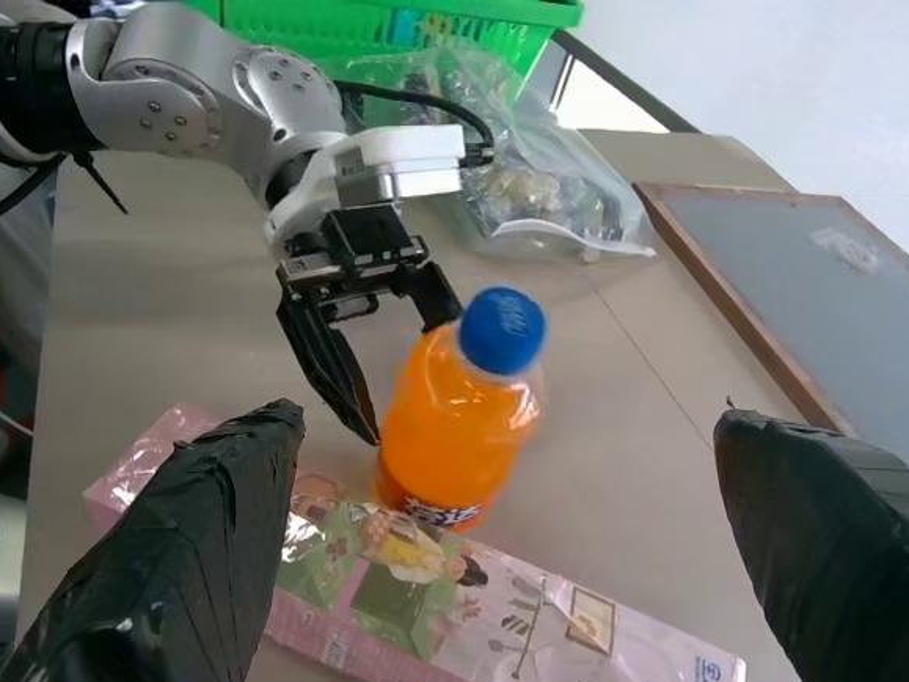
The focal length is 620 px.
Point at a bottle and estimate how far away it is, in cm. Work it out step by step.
Pixel: (467, 409)
Edge pixels: (401, 372), (529, 436)
Size in pixels = √((529 - 401)² + (436 - 372)²) = 143 px
True size ≈ 6.1 cm
Depth = focal length × true size / size in pixels = 620 × 6.1 / 143 = 26.4 cm
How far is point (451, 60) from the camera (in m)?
0.522
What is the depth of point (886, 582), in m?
0.063
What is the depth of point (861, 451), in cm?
7.5
